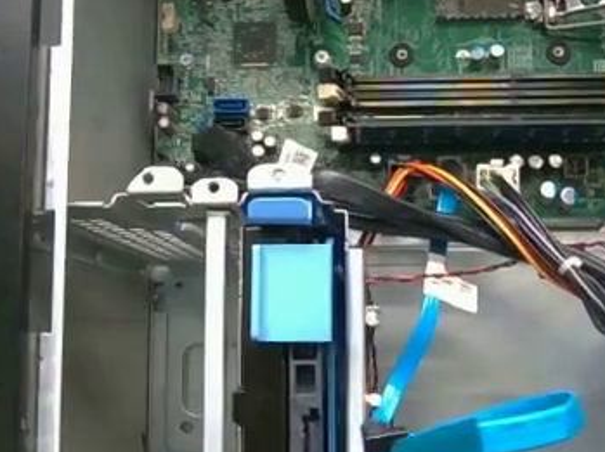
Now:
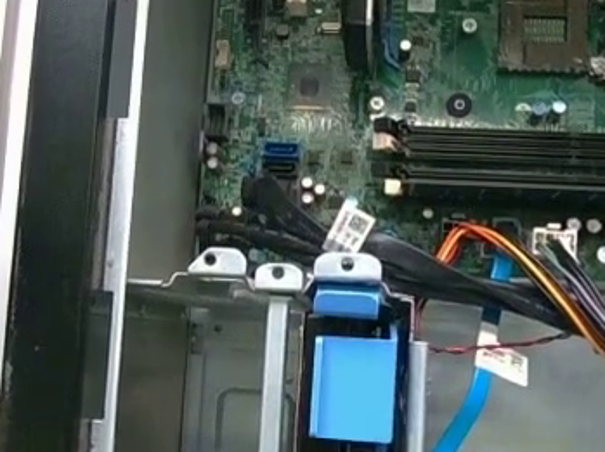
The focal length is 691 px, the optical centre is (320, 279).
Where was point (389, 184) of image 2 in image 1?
[335, 131]
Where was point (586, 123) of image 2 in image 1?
[525, 66]
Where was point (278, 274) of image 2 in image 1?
[213, 189]
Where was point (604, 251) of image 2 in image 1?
[547, 187]
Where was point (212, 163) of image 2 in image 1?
[163, 122]
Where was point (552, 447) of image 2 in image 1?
[510, 382]
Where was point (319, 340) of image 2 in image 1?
[256, 248]
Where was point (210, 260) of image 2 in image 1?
[148, 179]
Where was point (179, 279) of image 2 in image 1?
[120, 201]
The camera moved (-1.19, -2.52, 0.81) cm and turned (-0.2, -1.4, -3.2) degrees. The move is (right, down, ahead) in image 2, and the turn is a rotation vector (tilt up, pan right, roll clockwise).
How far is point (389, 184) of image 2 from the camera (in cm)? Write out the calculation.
In image 1: (335, 131)
Lens distortion: small
Without the rotation = (335, 131) rotated by (0.2, 1.4, 3.2) degrees = (360, 130)
Disparity in y = 130 - 184 = -54 px
Pixels from centre = 130 - 279 = -149 px
Depth = (focal length · move down - pixels from centre · move ahead) / disparity = (691 · (-2.52) - (-149) · 0.81) / (-54) = (-1741.32 - (-120.69)) / (-54) = -1620.63 / (-54) = 30.0 cm
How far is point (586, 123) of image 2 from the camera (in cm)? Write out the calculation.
In image 1: (525, 66)
Lens distortion: small
Without the rotation = (525, 66) rotated by (0.2, 1.4, 3.2) degrees = (556, 74)
Disparity in y = 74 - 123 = -49 px
Pixels from centre = 74 - 279 = -205 px
Depth = (focal length · move down - pixels from centre · move ahead) / disparity = (691 · (-2.52) - (-205) · 0.81) / (-49) = (-1741.32 - (-166.05)) / (-49) = -1575.27 / (-49) = 32.1 cm
